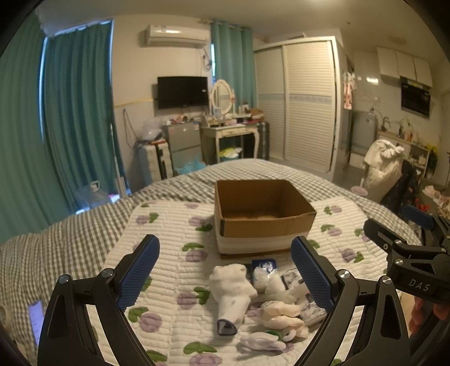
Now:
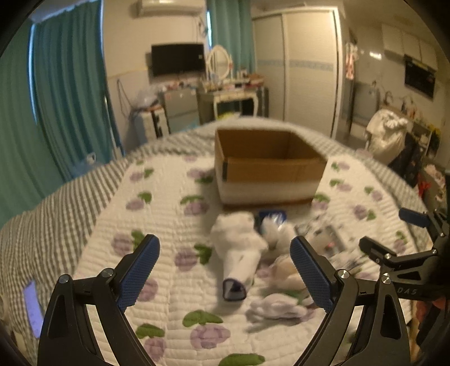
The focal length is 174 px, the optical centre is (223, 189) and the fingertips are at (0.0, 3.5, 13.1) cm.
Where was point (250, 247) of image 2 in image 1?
[241, 294]
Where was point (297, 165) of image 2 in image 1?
[287, 219]
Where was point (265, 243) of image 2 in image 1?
[254, 290]
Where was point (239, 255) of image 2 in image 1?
[231, 301]
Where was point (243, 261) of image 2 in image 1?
[234, 305]
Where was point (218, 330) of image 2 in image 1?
[213, 358]
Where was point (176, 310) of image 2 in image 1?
[177, 341]
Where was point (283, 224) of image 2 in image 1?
[272, 273]
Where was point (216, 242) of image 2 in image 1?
[213, 288]
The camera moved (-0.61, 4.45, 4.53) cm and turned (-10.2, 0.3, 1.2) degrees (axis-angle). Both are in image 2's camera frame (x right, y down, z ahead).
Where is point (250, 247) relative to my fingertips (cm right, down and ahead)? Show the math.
Match in image 1: (241, 294)
Lens distortion: too large to triangulate
Depth by eye ≈ 23.2 cm
Right of the camera ≈ 3.8 cm
Down from the camera ≈ 8.1 cm
Offset = (right, down, depth) − fingertips = (3.8, 8.1, 23.2) − (0.0, 3.5, 13.1) = (3.8, 4.6, 10.1) cm
Between the fingers? no
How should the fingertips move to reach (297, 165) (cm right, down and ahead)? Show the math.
Match in image 1: (287, 219)
Lens distortion: too large to triangulate
Depth by eye ≈ 29.1 cm
Right of the camera ≈ 13.4 cm
Down from the camera ≈ -4.4 cm
Offset = (right, down, depth) − fingertips = (13.4, -4.4, 29.1) − (0.0, 3.5, 13.1) = (13.4, -7.9, 16.0) cm
Between the fingers? no
